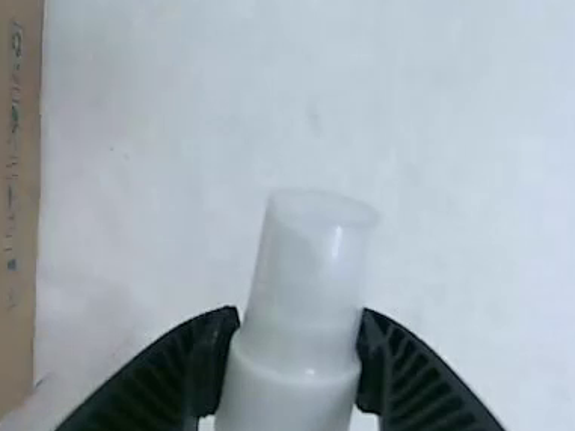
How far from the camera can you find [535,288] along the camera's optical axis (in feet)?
0.800

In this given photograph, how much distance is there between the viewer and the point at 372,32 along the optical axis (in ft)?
0.794

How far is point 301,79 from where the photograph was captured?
0.241 metres

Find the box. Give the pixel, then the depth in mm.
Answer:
(0, 169), 205 mm

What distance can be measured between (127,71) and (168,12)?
0.96 inches

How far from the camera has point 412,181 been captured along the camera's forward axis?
242mm

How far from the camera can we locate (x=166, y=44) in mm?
240

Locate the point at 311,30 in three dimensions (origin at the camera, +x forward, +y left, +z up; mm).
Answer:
(241, -9, 64)

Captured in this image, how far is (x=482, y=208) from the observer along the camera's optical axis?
24.3 centimetres

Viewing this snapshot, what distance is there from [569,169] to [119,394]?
7.58 inches

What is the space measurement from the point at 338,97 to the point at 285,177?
1.33 inches

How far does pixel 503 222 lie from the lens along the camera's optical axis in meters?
0.243

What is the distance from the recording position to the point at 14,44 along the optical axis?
0.213m

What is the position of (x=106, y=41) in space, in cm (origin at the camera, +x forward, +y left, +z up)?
(23.9, 6.2, 5.9)

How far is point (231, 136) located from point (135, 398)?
14.4 centimetres

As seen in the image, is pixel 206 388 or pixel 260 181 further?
pixel 260 181

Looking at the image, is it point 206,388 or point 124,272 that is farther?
point 124,272

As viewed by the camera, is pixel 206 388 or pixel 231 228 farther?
pixel 231 228
